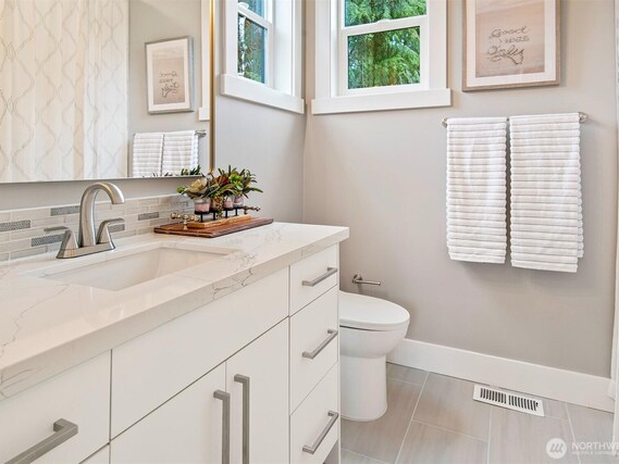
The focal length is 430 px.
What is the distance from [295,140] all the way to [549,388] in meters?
1.80

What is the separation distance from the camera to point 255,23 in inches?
84.2

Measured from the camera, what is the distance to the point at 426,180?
88.3 inches

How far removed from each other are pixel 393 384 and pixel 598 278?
42.1 inches

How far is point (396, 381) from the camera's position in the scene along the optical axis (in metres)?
2.21

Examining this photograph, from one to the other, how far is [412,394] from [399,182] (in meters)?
1.08

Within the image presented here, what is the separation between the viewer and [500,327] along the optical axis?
7.07 ft

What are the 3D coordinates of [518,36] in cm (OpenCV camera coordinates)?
(96, -90, 198)

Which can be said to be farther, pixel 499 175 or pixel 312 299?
pixel 499 175

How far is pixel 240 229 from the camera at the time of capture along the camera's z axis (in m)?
1.49

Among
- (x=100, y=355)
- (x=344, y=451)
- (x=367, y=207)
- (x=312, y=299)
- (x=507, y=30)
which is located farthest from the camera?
(x=367, y=207)

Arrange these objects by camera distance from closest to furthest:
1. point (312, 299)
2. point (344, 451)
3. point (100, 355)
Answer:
point (100, 355), point (312, 299), point (344, 451)

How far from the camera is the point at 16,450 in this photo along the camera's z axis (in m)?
0.49

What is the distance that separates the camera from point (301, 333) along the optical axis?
1224 mm

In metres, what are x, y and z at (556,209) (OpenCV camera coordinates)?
(1.09, -0.10, 1.92)

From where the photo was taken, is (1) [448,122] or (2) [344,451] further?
(1) [448,122]

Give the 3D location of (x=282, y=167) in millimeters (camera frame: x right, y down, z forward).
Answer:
(-148, -346, 2296)

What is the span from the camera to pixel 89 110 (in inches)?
47.2

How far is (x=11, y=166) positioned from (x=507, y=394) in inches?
86.3

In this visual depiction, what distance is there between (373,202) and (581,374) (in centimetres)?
128

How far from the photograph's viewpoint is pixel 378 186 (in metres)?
2.35

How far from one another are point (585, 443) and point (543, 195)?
103 cm

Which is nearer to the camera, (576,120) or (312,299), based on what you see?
(312,299)
